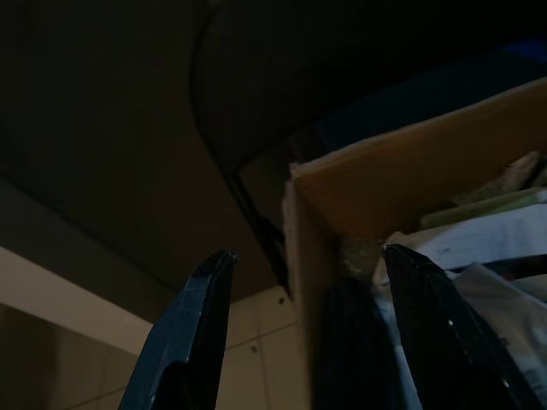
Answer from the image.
The distance from the camera to the spot at column 449, row 326 is 73 millimetres.
By my estimate, the spot at column 489, row 353 is 67 millimetres from the camera.
The spot at column 466, row 200 has a depth from the camera of 393 millimetres.
